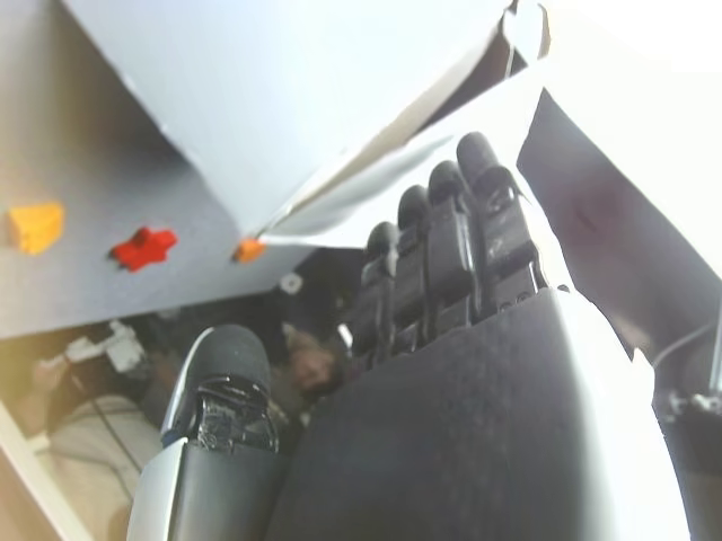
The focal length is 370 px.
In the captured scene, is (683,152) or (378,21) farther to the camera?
(683,152)

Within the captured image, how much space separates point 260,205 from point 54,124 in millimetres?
192

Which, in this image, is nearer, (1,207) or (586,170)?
(1,207)

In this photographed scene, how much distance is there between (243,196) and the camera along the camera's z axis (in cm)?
15.1

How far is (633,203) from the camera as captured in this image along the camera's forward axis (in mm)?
438

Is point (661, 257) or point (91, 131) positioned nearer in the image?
point (91, 131)

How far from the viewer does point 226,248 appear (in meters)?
0.546

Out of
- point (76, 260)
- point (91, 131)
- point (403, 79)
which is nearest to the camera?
point (403, 79)

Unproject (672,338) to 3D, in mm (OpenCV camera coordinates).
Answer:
(331, 59, 426)

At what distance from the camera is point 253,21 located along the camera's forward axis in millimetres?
145

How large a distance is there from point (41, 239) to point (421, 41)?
313 mm

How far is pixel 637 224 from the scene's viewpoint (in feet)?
1.447

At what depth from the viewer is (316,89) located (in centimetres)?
14.0

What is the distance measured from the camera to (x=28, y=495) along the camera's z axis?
0.464 metres

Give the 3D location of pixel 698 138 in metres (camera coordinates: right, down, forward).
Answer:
(0.284, -0.136, 0.332)

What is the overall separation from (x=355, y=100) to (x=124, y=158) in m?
0.249

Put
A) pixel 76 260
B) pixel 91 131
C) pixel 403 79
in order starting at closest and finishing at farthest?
pixel 403 79 < pixel 91 131 < pixel 76 260

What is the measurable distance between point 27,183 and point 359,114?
10.38 inches

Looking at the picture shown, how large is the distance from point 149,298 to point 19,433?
0.316 meters

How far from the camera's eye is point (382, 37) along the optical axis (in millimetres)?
134

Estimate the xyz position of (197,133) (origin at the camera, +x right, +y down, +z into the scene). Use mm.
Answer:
(-78, -64, 154)

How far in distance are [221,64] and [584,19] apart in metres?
0.323

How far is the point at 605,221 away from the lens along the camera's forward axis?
1.516 feet
